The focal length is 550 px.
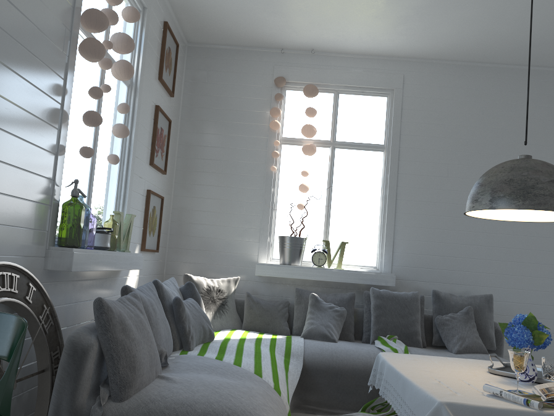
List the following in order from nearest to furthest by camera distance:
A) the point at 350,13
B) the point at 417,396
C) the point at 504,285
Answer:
1. the point at 417,396
2. the point at 350,13
3. the point at 504,285

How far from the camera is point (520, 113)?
244 inches

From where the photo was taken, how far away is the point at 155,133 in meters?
5.21

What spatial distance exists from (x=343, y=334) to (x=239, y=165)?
7.20ft

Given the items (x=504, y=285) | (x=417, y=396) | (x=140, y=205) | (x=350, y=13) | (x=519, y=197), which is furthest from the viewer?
(x=504, y=285)

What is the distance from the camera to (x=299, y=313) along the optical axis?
218 inches

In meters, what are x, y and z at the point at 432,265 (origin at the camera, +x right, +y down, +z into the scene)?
(1.72, 0.64, 6.05)

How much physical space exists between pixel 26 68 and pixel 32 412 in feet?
6.26

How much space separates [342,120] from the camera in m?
6.31

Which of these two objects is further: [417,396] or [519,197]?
[519,197]

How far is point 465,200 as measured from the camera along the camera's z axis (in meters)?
6.11

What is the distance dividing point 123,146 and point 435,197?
3.45m

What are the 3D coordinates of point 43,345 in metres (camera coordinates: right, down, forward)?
(-1.22, 0.72, 2.86)

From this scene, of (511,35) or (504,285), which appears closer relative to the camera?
(511,35)

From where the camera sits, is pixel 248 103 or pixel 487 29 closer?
pixel 487 29

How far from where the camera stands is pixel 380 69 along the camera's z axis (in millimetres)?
6296

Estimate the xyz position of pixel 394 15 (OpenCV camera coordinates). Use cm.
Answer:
(112, -184, 528)

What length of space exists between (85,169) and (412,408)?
8.62 ft

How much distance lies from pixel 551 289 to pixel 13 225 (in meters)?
5.47

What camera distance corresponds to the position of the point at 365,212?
20.3 ft

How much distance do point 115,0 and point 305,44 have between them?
2.86 metres

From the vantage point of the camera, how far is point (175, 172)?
6.23 metres

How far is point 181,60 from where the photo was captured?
6.18 m
